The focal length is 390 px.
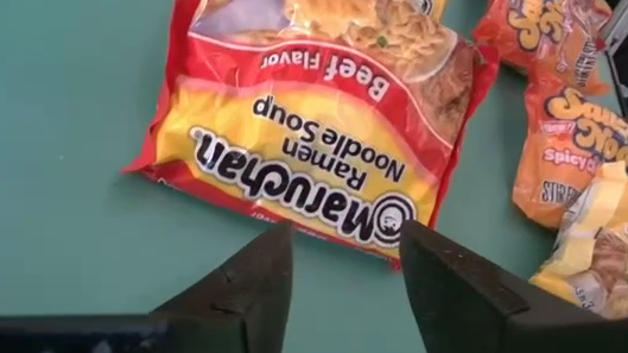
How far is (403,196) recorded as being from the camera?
0.160m

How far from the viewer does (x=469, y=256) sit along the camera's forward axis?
3.17 inches

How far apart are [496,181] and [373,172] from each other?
0.439ft

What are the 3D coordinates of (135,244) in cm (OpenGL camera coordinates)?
(-6.4, -2.4, -13.7)

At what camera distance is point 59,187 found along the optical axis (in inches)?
5.21

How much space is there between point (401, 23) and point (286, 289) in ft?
0.386

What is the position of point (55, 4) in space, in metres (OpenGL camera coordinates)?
(-0.106, 0.071, -0.155)

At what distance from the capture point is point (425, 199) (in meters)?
0.165

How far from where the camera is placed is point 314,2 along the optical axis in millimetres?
145

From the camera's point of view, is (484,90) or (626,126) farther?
(626,126)

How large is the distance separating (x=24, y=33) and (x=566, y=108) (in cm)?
30.3

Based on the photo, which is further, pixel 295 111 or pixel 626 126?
pixel 626 126

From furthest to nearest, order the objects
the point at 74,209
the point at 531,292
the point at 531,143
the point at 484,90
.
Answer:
1. the point at 531,143
2. the point at 484,90
3. the point at 74,209
4. the point at 531,292

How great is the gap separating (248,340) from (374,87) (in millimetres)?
112

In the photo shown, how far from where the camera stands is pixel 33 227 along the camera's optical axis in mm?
125

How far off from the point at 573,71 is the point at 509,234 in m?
0.153

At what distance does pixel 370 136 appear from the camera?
0.151 meters

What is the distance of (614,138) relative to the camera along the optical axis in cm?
25.3

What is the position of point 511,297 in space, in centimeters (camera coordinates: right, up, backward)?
(3.3, -2.0, -6.3)

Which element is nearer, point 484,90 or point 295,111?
point 295,111

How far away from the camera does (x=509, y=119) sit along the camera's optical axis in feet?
0.930

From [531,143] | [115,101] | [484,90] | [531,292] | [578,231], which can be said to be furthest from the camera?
[531,143]

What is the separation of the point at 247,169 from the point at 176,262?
1.68 inches
